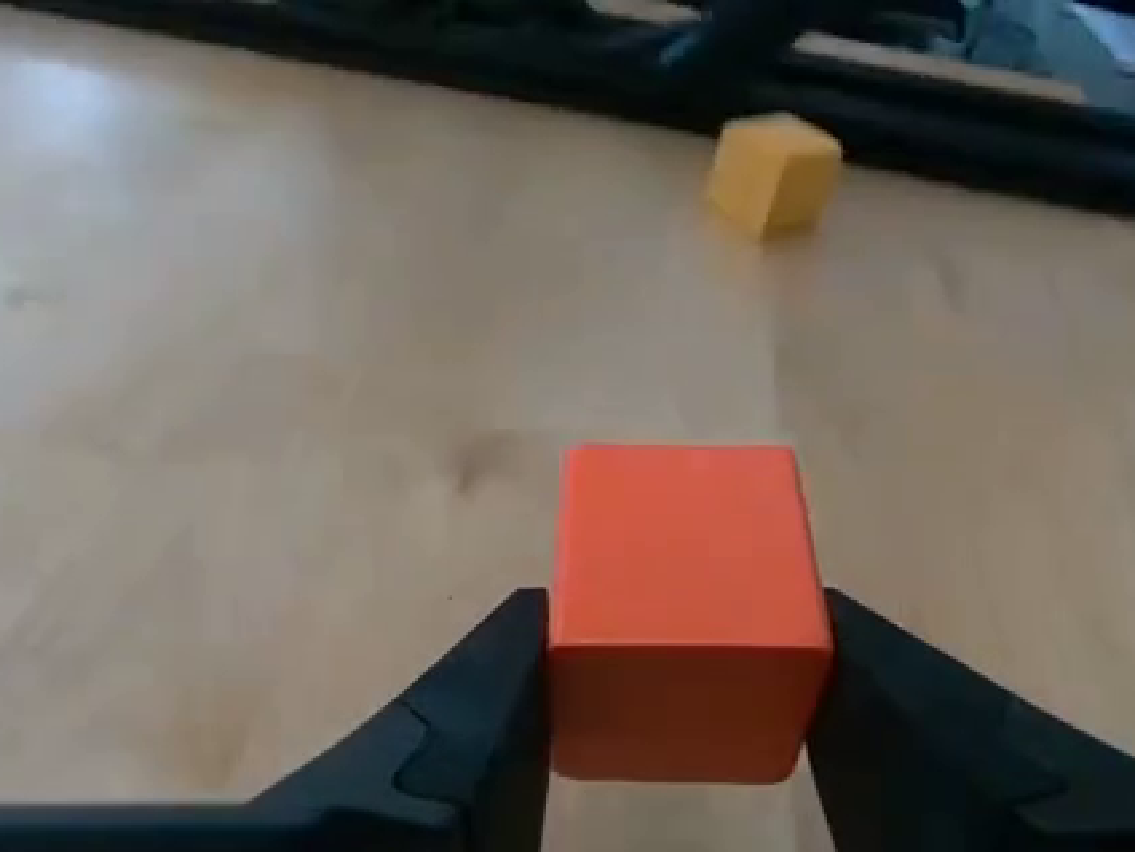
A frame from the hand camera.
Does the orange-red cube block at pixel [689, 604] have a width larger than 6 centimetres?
No.
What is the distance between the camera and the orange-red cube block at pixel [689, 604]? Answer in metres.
0.090 metres.
